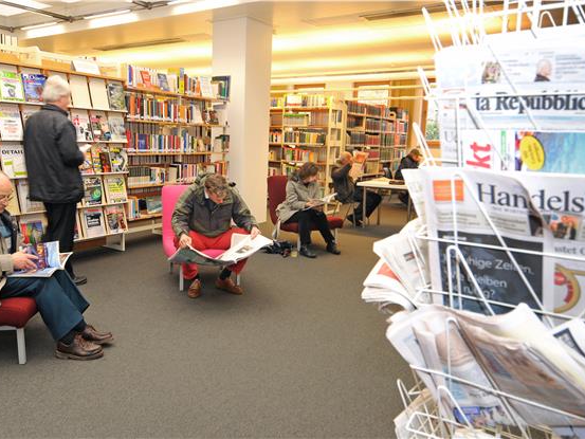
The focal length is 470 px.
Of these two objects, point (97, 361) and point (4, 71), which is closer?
point (97, 361)

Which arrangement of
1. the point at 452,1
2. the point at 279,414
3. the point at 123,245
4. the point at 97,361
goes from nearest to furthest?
the point at 452,1
the point at 279,414
the point at 97,361
the point at 123,245

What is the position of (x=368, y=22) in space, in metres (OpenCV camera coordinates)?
(1.19, -3.10, 7.40)

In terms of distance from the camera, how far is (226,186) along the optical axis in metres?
3.90

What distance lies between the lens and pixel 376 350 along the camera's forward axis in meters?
3.02

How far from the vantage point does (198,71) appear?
45.9 ft

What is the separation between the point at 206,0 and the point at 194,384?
5563mm

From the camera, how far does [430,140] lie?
1291 millimetres

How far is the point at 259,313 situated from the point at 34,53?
3345 mm

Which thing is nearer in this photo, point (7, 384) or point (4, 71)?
point (7, 384)

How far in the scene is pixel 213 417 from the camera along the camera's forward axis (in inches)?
87.1

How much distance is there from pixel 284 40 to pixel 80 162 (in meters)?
6.39

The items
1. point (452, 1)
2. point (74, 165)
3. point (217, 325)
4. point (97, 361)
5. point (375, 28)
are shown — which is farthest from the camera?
point (375, 28)

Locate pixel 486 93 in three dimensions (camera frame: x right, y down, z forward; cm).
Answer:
(35, -23, 87)

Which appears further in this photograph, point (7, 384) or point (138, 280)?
point (138, 280)

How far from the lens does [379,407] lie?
7.78 ft

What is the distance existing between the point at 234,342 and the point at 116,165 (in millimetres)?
2937

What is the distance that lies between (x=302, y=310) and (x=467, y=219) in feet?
9.69

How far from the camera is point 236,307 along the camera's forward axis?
3.67 meters

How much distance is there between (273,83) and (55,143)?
1042 cm

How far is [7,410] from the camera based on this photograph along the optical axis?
215cm

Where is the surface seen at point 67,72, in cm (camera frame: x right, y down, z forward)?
(-224, -146, 451)

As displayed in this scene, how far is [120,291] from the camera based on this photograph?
387 cm
